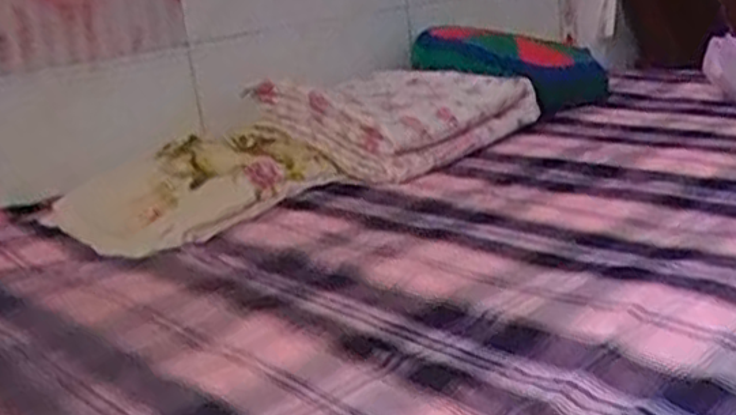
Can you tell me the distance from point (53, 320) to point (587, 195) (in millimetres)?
745

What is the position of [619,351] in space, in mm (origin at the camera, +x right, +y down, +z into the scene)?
(236, 135, 813)

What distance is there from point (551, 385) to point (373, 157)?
2.778 feet

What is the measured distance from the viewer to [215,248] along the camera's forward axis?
1.279 metres

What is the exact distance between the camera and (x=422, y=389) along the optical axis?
810 millimetres

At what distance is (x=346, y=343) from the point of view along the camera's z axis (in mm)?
923

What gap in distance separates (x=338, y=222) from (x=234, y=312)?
27.0 centimetres

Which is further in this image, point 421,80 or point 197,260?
point 421,80

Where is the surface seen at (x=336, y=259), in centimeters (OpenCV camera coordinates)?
(-4.1, 6.8, 118.1)

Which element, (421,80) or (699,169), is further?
(421,80)

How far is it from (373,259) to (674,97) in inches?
40.51

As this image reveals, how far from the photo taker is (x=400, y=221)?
4.256ft

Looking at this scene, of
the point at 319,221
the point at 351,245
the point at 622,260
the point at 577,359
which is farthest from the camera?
the point at 319,221

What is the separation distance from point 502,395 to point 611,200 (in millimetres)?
553

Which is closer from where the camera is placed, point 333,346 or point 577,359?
point 577,359

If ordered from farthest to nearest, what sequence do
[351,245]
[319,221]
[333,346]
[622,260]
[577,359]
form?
[319,221] > [351,245] > [622,260] > [333,346] > [577,359]

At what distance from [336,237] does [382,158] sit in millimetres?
309

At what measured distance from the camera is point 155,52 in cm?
171.8

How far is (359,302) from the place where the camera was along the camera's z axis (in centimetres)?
101.6

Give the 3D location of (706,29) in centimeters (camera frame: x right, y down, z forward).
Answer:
(98.2, -51.8, 251.0)

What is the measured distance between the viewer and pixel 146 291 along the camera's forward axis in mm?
1189

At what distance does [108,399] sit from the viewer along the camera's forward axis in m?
0.884

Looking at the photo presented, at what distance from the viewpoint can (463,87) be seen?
1690 mm
